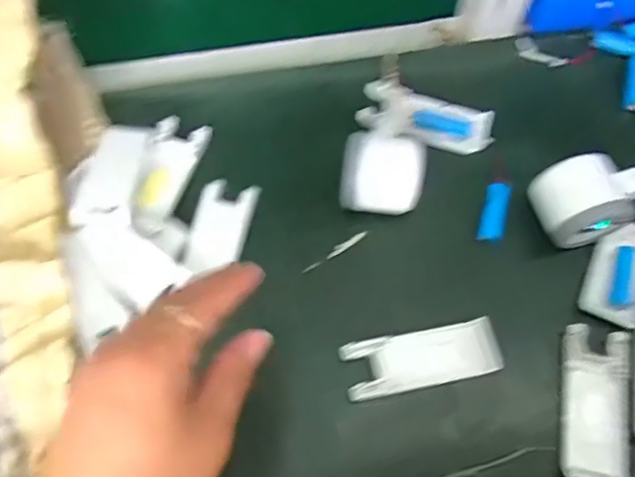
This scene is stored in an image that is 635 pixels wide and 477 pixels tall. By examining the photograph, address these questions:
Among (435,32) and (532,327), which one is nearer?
(532,327)

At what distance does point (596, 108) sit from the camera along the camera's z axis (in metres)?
0.530

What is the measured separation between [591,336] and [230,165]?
307 mm

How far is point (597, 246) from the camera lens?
17.75 inches

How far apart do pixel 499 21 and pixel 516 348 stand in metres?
0.284

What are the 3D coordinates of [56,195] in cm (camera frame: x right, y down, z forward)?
(-19.7, -3.2, 43.0)

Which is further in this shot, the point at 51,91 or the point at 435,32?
the point at 435,32

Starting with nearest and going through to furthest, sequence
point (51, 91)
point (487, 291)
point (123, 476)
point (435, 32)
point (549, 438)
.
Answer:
1. point (123, 476)
2. point (549, 438)
3. point (487, 291)
4. point (51, 91)
5. point (435, 32)

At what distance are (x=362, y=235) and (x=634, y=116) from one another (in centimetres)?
27.6

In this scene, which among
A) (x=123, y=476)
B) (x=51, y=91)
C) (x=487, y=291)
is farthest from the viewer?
(x=51, y=91)

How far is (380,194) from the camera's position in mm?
431

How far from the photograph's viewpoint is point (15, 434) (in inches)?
14.11

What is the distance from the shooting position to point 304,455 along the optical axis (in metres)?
0.401

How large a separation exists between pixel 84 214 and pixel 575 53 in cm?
44.6

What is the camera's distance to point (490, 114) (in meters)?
0.491

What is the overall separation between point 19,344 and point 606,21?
537 millimetres

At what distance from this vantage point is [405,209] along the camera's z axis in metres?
0.435

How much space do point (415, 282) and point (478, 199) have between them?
0.282 ft

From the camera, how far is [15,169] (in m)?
0.418

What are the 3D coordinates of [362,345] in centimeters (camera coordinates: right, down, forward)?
(3.3, 7.7, 41.3)

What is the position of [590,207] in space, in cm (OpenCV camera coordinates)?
(20.3, -2.3, 42.4)

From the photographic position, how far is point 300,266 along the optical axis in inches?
17.51

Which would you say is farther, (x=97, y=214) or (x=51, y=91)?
(x=51, y=91)
